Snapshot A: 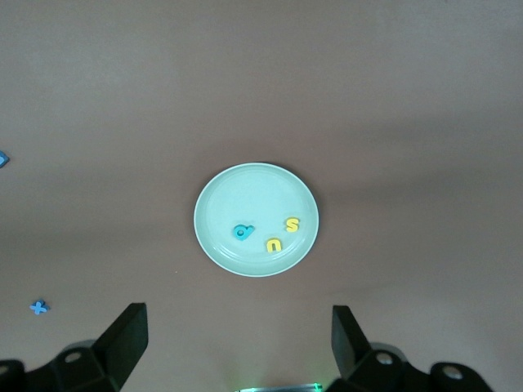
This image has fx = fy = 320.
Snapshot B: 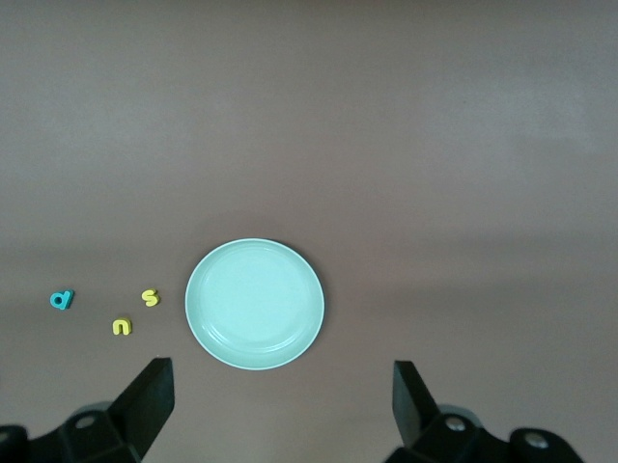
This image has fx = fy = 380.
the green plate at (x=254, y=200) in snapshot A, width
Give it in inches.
7.8
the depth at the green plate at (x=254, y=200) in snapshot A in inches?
20.2
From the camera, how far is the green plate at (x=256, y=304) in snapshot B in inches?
21.8
